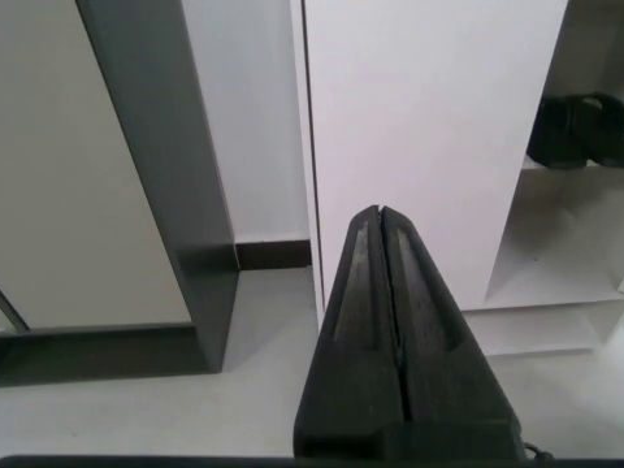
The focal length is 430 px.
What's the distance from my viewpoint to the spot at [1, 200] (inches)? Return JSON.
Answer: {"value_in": 19.5}
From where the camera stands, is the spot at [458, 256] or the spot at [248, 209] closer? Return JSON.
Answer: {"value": "spot at [458, 256]"}
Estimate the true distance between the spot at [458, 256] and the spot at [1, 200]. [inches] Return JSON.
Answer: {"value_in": 21.1}
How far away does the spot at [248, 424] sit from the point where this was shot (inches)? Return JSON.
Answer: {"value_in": 24.7}
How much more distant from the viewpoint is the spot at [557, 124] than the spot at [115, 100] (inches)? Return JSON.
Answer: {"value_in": 4.8}
